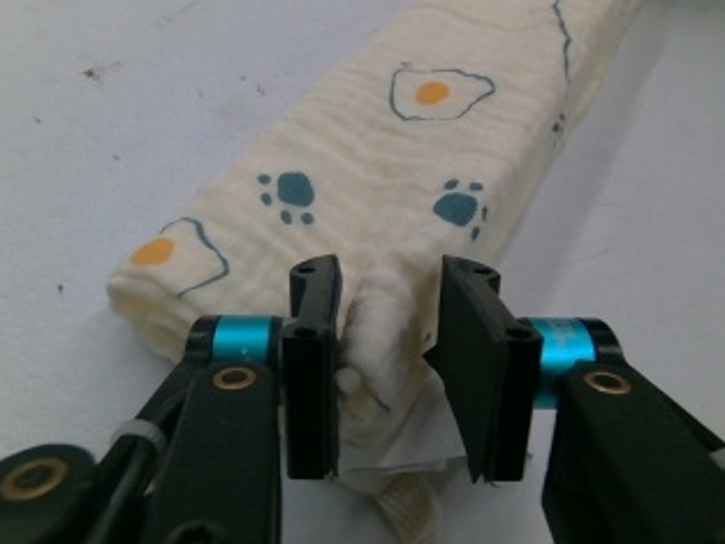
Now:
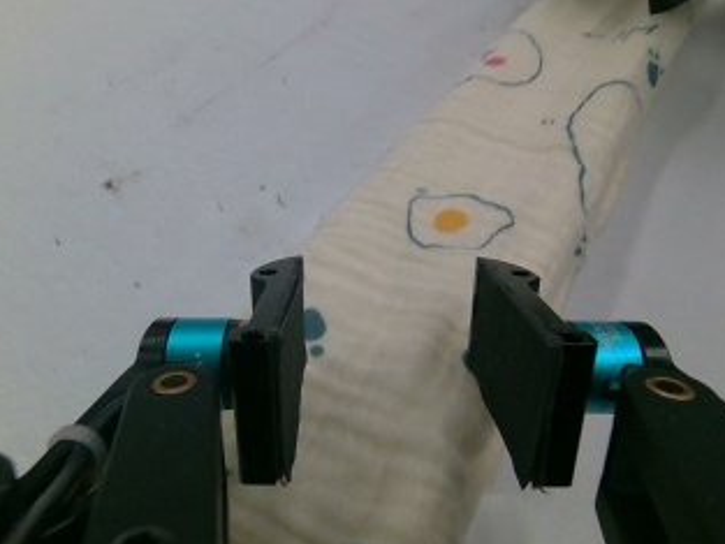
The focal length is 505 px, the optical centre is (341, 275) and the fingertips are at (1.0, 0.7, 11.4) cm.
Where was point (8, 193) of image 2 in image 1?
out of view
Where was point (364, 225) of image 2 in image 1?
[348, 94]
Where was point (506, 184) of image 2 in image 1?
[489, 57]
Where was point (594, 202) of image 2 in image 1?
[578, 72]
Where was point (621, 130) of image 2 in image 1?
[609, 7]
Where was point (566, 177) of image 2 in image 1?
[551, 47]
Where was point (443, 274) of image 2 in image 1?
[421, 147]
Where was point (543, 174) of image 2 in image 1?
[527, 46]
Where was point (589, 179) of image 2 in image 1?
[574, 49]
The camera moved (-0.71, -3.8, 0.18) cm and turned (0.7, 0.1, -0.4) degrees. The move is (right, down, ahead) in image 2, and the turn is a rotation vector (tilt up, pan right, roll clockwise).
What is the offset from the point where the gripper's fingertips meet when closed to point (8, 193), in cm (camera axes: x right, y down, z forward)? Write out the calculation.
Match in image 1: out of view, so can't triangulate
Depth by eye ≈ 17.0 cm
Right of the camera = (x − centre x) × depth / focal length = (8 − 341) × 17.0 / 505 = -11.2 cm
Down from the camera = (y − centre y) × depth / focal length = (193 − 275) × 17.0 / 505 = -2.8 cm
From the fingertips = (right, down, depth) − fingertips = (-11.2, -2.8, 17.0) − (1.0, 0.7, 11.4) = (-12.2, -3.5, 5.6) cm
Between the fingers? no
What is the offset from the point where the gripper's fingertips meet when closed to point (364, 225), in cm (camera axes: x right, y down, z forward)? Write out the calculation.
Match in image 1: (348, 94)
Lens distortion: small
With the camera's turn undone = (348, 94) rotated by (-0.7, -0.1, 0.4) degrees = (348, 101)
Parallax in y = 101 − 225 = -124 px
Pixels from centre = 101 − 275 = -174 px
Depth = (focal length × move down − pixels from centre × move ahead) / parallax = (505 × (-3.8) − (-174) × 0.18) / (-124) = (-1919 − (-31.32)) / (-124) = -1887.68 / (-124) = 15.2 cm
Right of the camera = (x − centre x) × depth / focal length = (364 − 341) × 15.2 / 505 = 0.7 cm
Down from the camera = (y − centre y) × depth / focal length = (225 − 275) × 15.2 / 505 = -1.5 cm
From the fingertips = (right, down, depth) − fingertips = (0.7, -1.5, 15.2) − (1.0, 0.7, 11.4) = (-0.3, -2.2, 3.8) cm
Between the fingers? no
